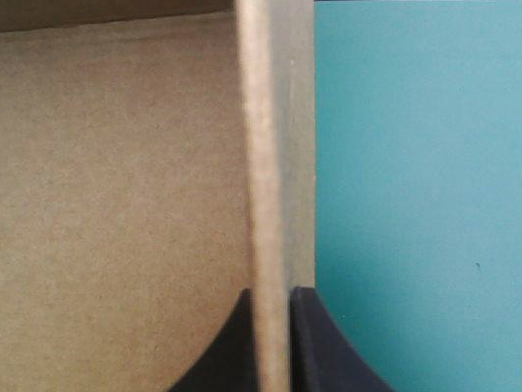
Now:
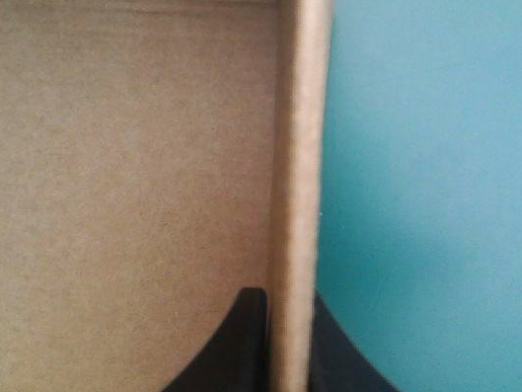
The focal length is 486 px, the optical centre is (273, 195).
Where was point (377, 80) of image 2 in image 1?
[382, 246]
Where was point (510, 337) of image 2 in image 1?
[458, 390]
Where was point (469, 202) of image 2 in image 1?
[431, 311]
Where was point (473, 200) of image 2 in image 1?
[433, 310]
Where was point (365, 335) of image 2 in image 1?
hidden
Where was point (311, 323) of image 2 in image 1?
on the gripper
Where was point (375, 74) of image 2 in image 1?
[381, 243]
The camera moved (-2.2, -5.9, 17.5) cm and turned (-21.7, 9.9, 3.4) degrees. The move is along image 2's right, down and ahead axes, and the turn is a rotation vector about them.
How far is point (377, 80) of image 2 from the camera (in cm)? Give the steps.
In image 1: (382, 246)
Lens distortion: small
Corrected for the turn = (382, 246) rotated by (21.7, -9.9, -3.4) degrees = (295, 55)
Shift in x = 295 - 377 = -82 px
Pixels from centre = 295 - 273 = 22 px
Depth = (focal length × move right - pixels from centre × move ahead) / shift = (486 × (-2.2) - 22 × 17.5) / (-82) = (-1069.2 - 385) / (-82) = -1454.2 / (-82) = 17.7 cm
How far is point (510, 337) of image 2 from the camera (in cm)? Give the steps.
In image 1: (458, 390)
Lens distortion: small
Corrected for the turn = (458, 390) rotated by (21.7, -9.9, -3.4) degrees = (362, 184)
Shift in y = 184 - 337 = -153 px
Pixels from centre = 184 - 195 = -11 px
Depth = (focal length × move down - pixels from centre × move ahead) / shift = (486 × (-5.9) - (-11) × 17.5) / (-153) = (-2867.4 - (-192.5)) / (-153) = -2674.9 / (-153) = 17.5 cm
